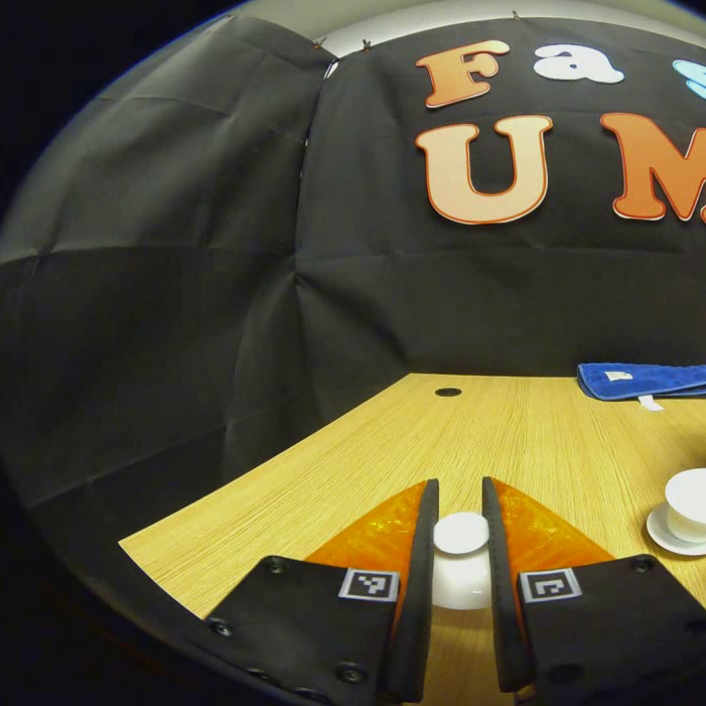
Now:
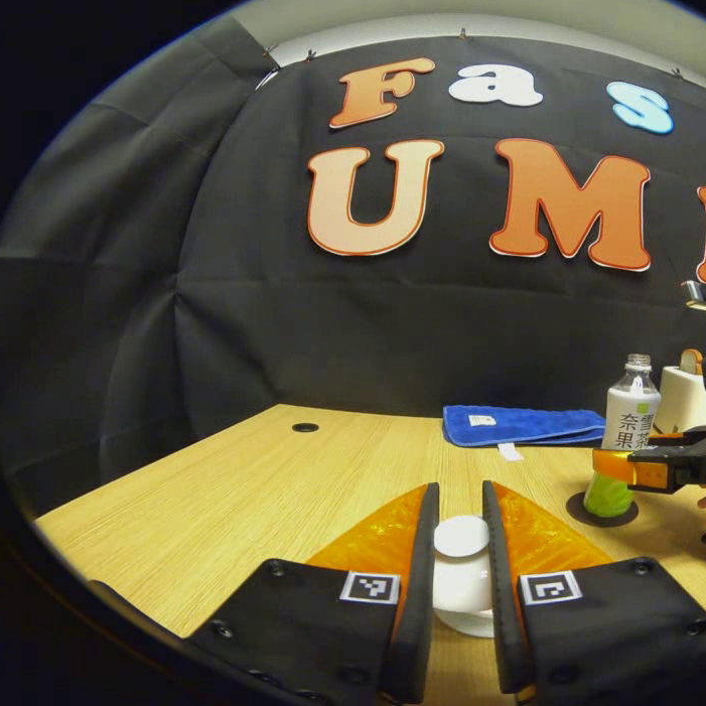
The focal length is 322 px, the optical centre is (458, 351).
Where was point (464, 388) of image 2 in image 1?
[599, 345]
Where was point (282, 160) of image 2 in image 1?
[384, 141]
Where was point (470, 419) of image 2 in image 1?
[607, 375]
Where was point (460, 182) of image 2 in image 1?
[572, 153]
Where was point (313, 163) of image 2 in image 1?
[421, 141]
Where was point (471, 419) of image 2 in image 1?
[608, 375]
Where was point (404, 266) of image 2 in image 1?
[533, 232]
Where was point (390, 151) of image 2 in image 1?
[499, 126]
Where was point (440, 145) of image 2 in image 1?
[548, 119]
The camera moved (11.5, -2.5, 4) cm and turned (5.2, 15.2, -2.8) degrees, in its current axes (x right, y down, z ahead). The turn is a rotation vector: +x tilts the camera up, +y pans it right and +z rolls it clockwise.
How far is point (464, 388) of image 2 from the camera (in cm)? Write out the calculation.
Match in image 1: (599, 345)
Lens distortion: too large to triangulate
Depth by eye ~ 70.6 cm
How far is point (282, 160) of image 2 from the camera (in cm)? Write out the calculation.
Match in image 1: (384, 141)
Lens distortion: too large to triangulate
Depth by eye ~ 58.9 cm
